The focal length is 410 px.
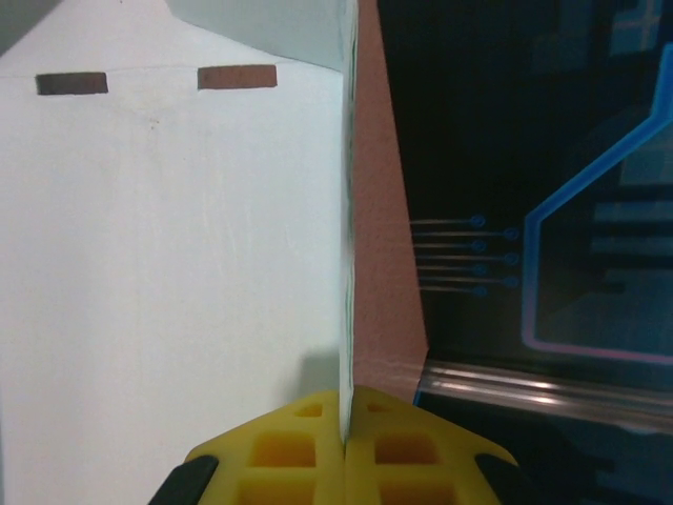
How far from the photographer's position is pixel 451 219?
51.8cm

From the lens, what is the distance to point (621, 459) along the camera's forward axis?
523 millimetres

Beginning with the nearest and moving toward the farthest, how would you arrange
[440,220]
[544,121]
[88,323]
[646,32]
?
1. [88,323]
2. [646,32]
3. [544,121]
4. [440,220]

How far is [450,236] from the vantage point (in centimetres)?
53.3

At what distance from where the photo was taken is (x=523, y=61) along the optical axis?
0.392m

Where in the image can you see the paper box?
(169, 264)

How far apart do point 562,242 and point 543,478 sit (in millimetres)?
304

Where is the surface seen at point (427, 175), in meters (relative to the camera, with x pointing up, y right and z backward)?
(0.098, 0.108, -0.495)

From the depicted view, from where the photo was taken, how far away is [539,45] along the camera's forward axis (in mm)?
380

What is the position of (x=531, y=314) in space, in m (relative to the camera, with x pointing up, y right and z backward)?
(-0.078, 0.263, -0.557)

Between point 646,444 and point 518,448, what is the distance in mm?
157

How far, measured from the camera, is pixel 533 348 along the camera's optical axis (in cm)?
58.9

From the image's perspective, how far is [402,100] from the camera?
454mm

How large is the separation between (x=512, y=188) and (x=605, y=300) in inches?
7.48

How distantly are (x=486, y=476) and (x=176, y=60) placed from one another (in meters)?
0.144

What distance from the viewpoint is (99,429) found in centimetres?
12.9

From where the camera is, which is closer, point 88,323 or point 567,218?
point 88,323

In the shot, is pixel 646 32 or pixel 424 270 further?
pixel 424 270
